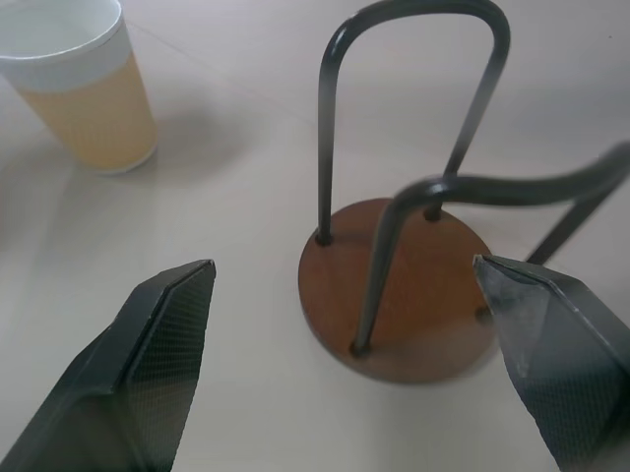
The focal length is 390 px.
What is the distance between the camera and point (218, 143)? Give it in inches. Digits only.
10.7
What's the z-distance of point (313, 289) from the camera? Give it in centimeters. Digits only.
20.0
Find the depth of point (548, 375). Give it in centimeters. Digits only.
7.3
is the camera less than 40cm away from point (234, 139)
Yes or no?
yes
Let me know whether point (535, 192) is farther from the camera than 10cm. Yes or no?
no
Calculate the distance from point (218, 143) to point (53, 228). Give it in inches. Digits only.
4.6
